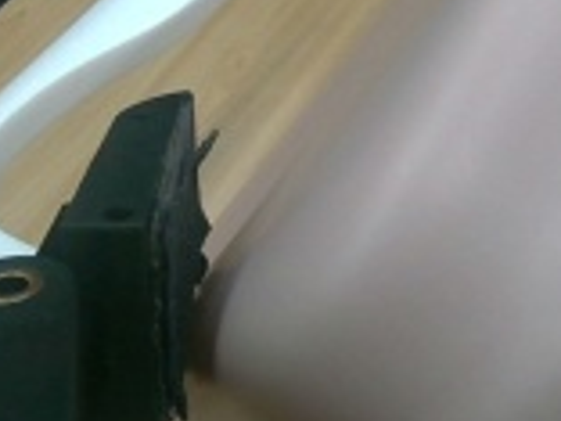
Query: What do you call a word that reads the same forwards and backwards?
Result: It is called a palindrome.
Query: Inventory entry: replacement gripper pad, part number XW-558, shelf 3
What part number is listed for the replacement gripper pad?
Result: XW-558
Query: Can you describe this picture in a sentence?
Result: A dark gripper finger with a ragged edge is next to a large, blurry, pale greyish-pink object, with a wooden surface and something white behind.
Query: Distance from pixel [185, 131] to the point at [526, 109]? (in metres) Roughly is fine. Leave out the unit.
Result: 0.05
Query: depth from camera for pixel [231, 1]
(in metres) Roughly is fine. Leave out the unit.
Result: 0.50
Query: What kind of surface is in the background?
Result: A light brown wooden surface
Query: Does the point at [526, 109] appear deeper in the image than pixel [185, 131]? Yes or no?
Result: No.
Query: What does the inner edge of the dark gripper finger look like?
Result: Rough and torn
